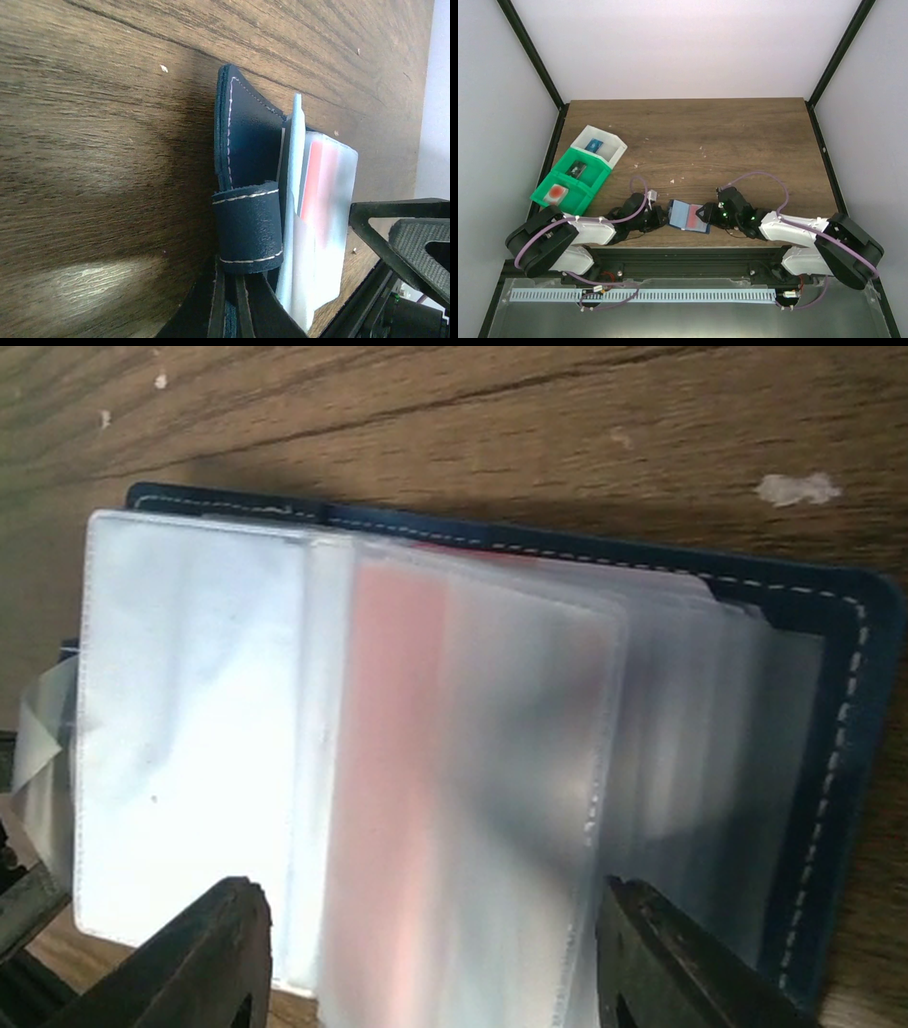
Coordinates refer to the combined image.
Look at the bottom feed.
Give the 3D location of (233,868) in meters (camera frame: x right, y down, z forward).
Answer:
(-0.045, 0.036, 0.151)

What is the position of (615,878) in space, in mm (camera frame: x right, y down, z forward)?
(19, 23, 93)

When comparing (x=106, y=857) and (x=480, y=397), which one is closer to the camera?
(x=480, y=397)

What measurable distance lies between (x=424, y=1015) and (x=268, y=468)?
0.374 ft

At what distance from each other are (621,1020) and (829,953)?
1.24 inches

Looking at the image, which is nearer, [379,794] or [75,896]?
[379,794]

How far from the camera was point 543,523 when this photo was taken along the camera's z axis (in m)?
0.117

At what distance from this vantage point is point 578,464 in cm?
11.2

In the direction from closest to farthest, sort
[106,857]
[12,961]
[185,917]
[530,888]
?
[185,917]
[530,888]
[106,857]
[12,961]

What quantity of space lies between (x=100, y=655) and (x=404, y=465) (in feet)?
0.245

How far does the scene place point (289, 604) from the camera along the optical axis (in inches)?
5.45

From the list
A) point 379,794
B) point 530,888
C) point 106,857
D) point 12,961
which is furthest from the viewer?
point 12,961

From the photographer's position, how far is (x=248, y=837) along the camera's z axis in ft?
0.489

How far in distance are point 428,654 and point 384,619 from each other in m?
0.013

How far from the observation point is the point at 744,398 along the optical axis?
9.5 centimetres

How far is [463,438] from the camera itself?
0.125 metres

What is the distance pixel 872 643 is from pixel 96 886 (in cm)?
15.4

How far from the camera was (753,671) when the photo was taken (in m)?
0.095

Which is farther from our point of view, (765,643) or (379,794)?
(379,794)

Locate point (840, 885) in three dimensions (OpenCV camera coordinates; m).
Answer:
(0.047, 0.024, 0.095)

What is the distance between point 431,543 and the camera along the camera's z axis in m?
0.131

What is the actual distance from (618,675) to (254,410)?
4.38 inches

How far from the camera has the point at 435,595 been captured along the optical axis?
0.114 metres
